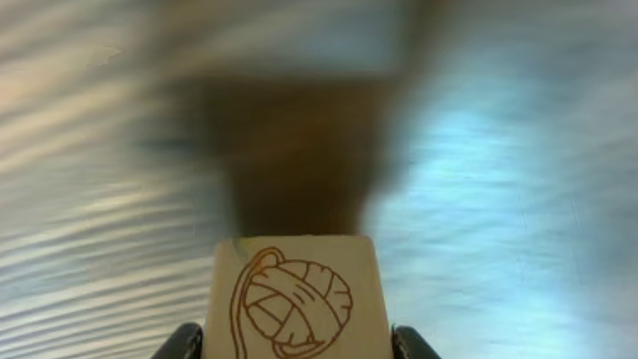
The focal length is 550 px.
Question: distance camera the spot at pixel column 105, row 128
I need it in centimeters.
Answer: About 10.5 cm.

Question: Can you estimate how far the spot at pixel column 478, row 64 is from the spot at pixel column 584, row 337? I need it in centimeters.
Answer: About 7.9 cm.

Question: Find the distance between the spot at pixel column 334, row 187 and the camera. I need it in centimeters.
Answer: About 11.0 cm.

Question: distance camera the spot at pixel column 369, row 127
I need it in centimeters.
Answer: About 10.0 cm.

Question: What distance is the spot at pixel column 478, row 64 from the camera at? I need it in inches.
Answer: About 3.6 in.

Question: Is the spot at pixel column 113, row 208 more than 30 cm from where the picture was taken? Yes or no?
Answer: No.

